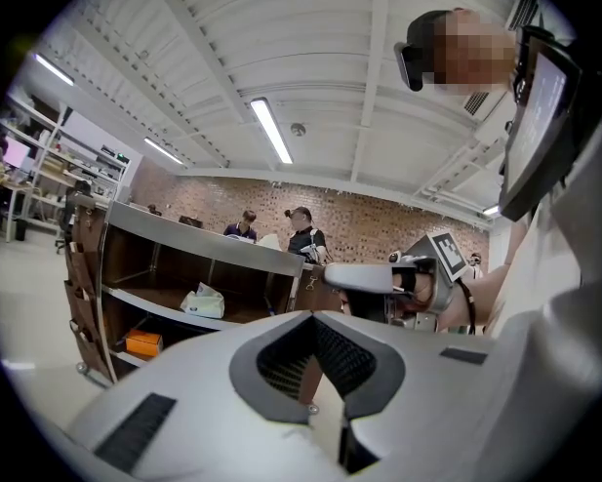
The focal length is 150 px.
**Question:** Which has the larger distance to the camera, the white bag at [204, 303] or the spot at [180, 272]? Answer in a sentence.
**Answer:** Between the white bag at [204, 303] and the spot at [180, 272], the one lying at greater depth is the spot at [180, 272].

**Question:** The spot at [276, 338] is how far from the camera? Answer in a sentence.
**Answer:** Seen from the camera, the spot at [276, 338] lies at a depth of 0.07 m.

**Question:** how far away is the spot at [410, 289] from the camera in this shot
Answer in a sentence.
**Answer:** The spot at [410, 289] sits 0.12 m from the camera.

